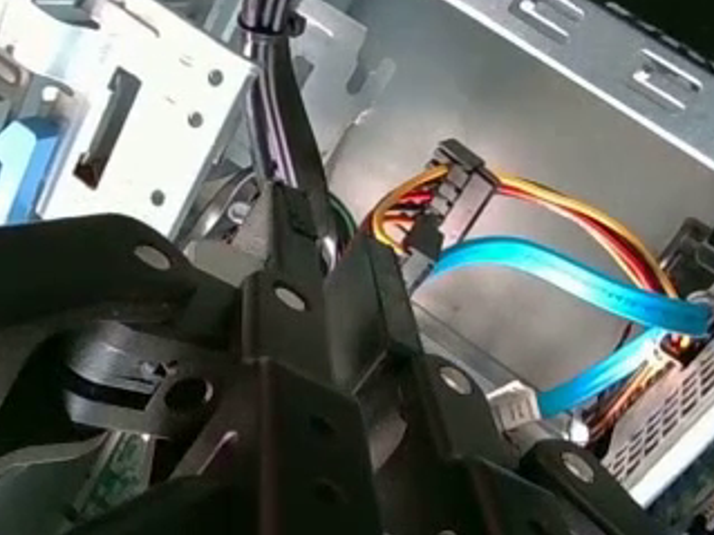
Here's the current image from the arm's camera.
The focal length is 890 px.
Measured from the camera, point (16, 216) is 0.203 m away.
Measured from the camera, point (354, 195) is 0.355 m away.
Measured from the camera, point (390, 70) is 0.278 m away.
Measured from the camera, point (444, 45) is 0.331 m away.
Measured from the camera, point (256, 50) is 0.210 m away.
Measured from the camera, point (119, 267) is 0.106 m away.
